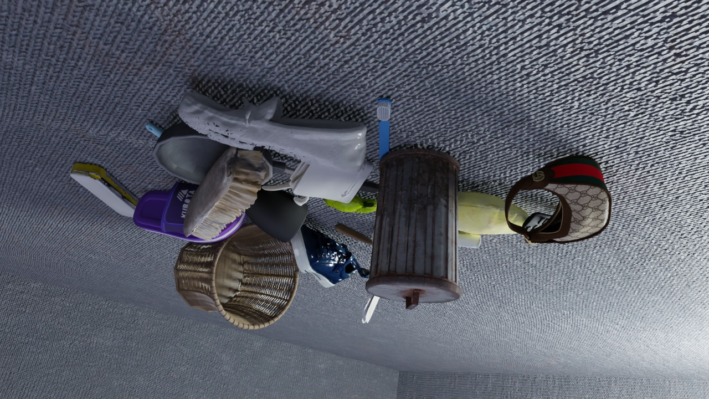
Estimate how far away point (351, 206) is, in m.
0.877
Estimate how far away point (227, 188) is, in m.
0.744
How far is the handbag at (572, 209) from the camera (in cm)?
72.6
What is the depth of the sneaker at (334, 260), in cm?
111.6
